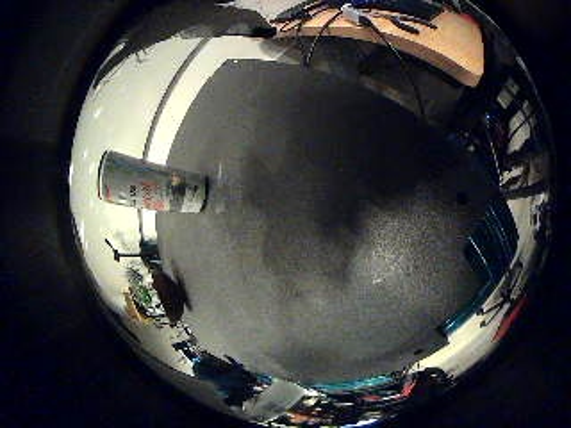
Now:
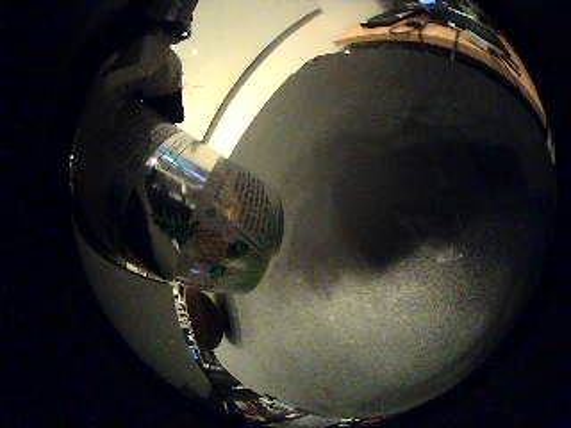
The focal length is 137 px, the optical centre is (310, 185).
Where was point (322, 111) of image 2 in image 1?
[203, 123]
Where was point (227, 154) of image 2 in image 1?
[165, 155]
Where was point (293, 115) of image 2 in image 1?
[195, 123]
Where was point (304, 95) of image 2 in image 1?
[204, 104]
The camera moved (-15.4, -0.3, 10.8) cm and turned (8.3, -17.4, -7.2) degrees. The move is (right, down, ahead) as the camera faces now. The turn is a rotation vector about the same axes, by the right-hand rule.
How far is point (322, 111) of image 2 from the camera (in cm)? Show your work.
Same point in image 1: (203, 123)
Lens distortion: too large to triangulate
Depth ≈ 20.2 cm
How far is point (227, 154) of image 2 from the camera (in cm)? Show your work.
Same point in image 1: (165, 155)
Lens distortion: too large to triangulate
Depth ≈ 60.9 cm
